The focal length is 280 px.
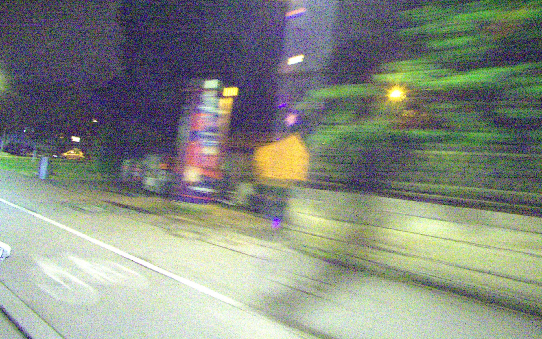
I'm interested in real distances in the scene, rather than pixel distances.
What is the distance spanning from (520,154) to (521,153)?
0.03 metres

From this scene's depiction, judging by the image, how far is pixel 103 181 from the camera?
15.7 meters

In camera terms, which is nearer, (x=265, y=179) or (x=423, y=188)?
(x=423, y=188)

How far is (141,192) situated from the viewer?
1339cm

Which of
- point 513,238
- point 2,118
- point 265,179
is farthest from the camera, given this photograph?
point 2,118

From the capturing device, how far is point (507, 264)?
4.17 meters

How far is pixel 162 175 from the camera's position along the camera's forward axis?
13057 mm

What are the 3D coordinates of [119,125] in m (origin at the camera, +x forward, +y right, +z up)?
(18.93, -10.37, 3.37)

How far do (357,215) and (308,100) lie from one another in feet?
9.89

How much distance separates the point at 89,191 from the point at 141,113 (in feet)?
47.2

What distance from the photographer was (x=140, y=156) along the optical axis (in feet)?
61.0

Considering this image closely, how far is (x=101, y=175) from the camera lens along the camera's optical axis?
17067 mm

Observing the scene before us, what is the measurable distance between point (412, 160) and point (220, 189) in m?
11.0

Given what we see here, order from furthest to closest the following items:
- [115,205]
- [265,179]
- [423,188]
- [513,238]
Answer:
1. [265,179]
2. [115,205]
3. [423,188]
4. [513,238]

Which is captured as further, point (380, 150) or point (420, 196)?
point (380, 150)

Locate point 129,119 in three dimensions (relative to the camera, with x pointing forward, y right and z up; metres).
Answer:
(21.66, -11.09, 4.30)

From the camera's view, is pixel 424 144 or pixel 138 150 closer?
pixel 424 144

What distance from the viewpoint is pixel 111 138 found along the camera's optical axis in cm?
1798

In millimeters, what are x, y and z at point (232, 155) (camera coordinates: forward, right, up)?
(14560, -2091, 1090)

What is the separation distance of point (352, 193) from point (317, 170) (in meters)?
1.24

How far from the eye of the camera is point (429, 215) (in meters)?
4.72

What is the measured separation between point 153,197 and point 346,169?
366 inches

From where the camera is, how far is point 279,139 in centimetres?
1534
